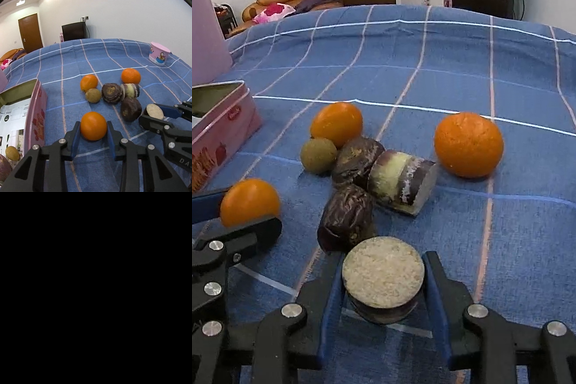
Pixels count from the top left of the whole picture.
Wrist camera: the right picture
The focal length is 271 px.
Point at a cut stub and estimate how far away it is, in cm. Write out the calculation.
Pixel: (383, 282)
Edges: (349, 296), (422, 261)
Size in the image = √((422 - 349)² + (296 - 261)²) = 81 px
Physical size ≈ 3.2 cm
Distance from the camera = focal length · physical size / size in the image = 271 · 3.2 / 81 = 10.7 cm
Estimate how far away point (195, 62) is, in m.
0.356
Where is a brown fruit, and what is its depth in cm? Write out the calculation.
Pixel: (318, 156)
Edges: (311, 173), (324, 138)
Size in the image = √((324 - 311)² + (173 - 138)²) = 37 px
Physical size ≈ 2.6 cm
Distance from the camera = focal length · physical size / size in the image = 271 · 2.6 / 37 = 19.0 cm
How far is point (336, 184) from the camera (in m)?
0.161
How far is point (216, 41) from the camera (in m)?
0.374
